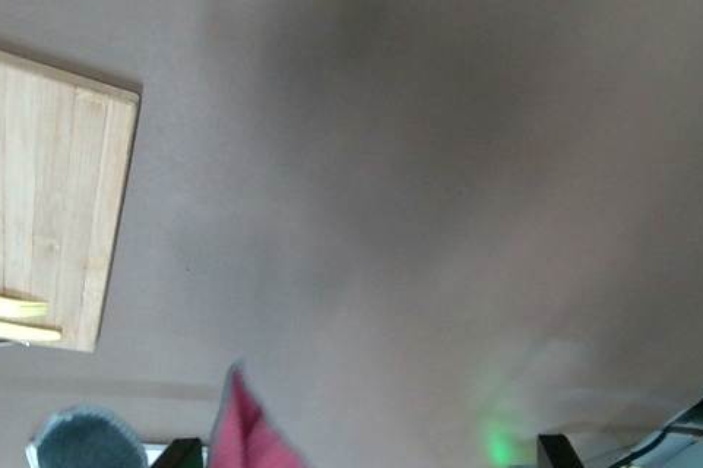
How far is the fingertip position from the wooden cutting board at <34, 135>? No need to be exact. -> about 41 centimeters
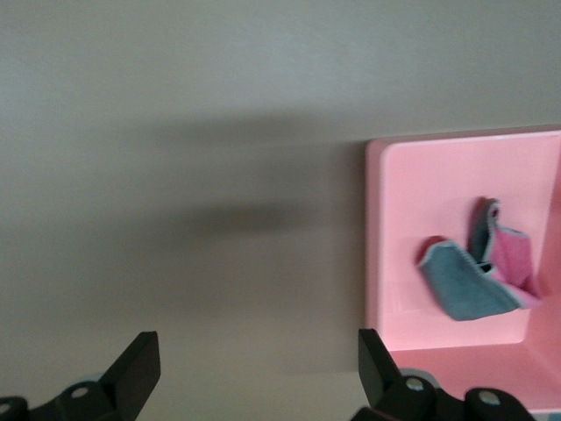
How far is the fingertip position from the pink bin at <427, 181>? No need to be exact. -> about 32 centimeters
